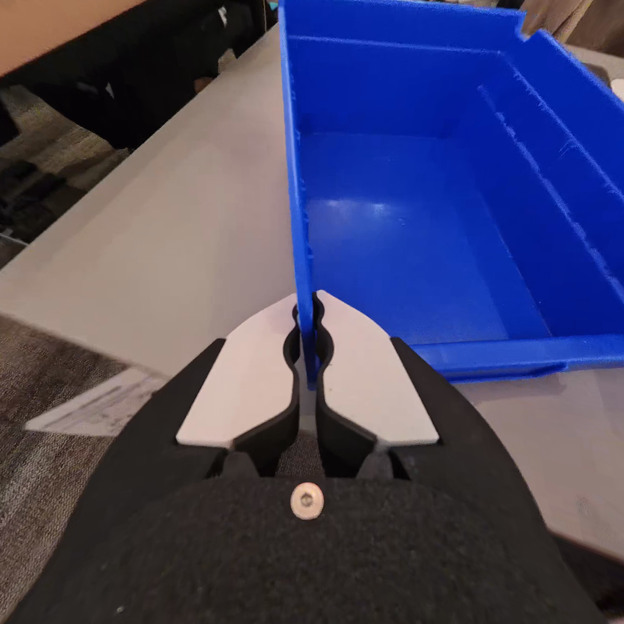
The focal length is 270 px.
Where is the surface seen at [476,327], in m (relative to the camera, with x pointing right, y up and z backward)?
(0.126, -0.012, -0.206)

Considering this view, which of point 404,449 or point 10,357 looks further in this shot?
point 10,357

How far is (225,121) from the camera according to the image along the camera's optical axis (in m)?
0.30

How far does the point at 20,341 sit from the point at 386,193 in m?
1.24

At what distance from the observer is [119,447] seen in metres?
0.06

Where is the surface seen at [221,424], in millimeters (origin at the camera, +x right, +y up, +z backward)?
(-22, -28, -66)

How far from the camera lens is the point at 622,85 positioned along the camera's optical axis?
414 millimetres

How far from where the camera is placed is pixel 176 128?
287 millimetres

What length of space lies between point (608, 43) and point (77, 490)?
228.7 cm

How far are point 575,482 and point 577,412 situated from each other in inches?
1.79

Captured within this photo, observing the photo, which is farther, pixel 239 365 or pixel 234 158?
pixel 234 158

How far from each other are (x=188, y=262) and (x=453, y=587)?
22.5 cm

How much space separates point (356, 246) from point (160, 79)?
435 mm

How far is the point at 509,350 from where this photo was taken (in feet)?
0.47

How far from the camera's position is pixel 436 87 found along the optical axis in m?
0.27

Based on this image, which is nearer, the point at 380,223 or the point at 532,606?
the point at 532,606

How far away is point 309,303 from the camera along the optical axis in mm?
110

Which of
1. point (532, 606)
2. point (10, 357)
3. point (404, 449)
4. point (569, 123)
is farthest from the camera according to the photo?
point (10, 357)

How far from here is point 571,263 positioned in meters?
0.19

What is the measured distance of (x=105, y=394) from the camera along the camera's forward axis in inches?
12.84

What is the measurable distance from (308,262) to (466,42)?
27.8cm

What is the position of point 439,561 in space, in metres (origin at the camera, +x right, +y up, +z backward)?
(0.020, -0.039, -0.042)

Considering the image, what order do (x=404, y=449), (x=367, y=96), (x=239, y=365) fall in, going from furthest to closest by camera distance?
1. (x=367, y=96)
2. (x=239, y=365)
3. (x=404, y=449)
